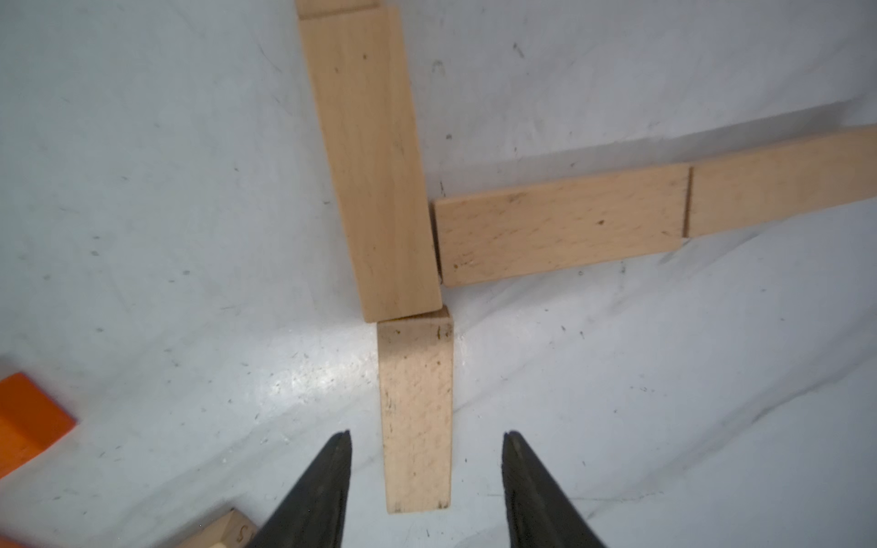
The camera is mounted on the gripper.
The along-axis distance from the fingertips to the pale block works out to 2 cm.
